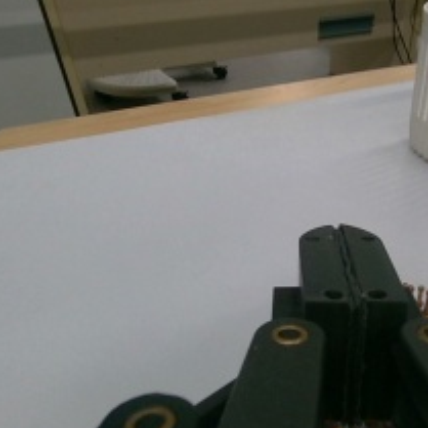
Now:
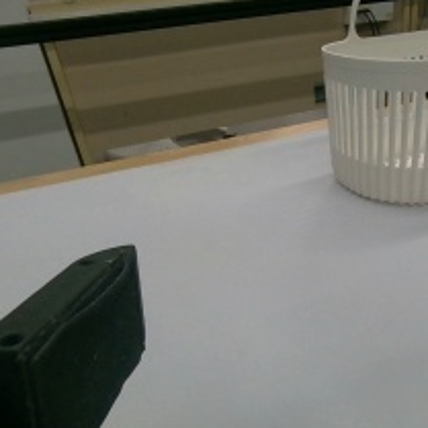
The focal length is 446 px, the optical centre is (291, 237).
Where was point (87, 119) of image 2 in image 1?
[75, 42]
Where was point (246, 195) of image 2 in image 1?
[320, 161]
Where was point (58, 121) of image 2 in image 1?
[44, 43]
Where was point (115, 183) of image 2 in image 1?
[170, 136]
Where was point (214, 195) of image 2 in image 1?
[285, 159]
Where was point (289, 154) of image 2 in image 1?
[351, 114]
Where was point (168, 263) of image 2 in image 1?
[263, 237]
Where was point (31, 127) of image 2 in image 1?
[14, 48]
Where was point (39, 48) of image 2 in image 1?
out of view
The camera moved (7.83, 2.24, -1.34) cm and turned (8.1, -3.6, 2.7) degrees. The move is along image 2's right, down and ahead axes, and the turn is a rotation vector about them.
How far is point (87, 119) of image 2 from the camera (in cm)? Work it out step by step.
In image 1: (75, 42)
Lens distortion: small
Corrected for the turn = (75, 42) rotated by (-8.1, 3.6, -2.7) degrees = (111, 126)
Disparity in x = 111 - 87 = 24 px
Pixels from centre = 111 - 291 = -180 px
Depth = (focal length * move right - pixels from centre * move ahead) / disparity = (446 * 7.83 - (-180) * (-1.34)) / 24 = (3492.18 - 241.2) / 24 = 3250.98 / 24 = 135.5 cm
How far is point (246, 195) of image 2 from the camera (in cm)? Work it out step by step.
In image 1: (320, 161)
Lens distortion: small
Corrected for the turn = (320, 161) rotated by (-8.1, 3.6, -2.7) degrees = (346, 223)
Disparity in x = 346 - 246 = 100 px
Pixels from centre = 346 - 291 = 55 px
Depth = (focal length * move right - pixels from centre * move ahead) / disparity = (446 * 7.83 - 55 * (-1.34)) / 100 = (3492.18 - (-73.7)) / 100 = 3565.88 / 100 = 35.7 cm
